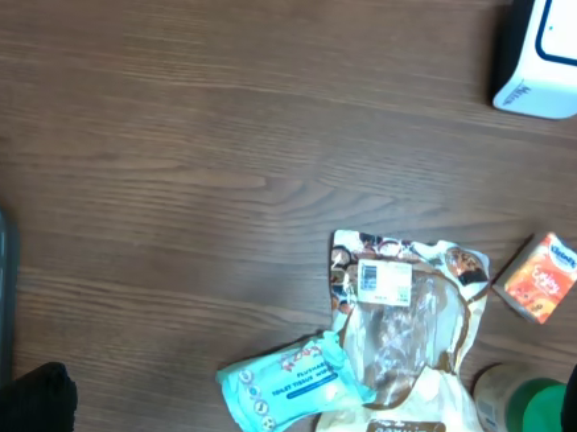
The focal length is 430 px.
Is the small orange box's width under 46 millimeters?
no
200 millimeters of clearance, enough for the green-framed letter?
This image doesn't seem to have a green-framed letter in it.
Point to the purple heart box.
I can't tell, because I don't see any purple heart box.
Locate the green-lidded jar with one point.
[531, 416]
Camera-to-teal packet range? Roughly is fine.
about 374 millimeters
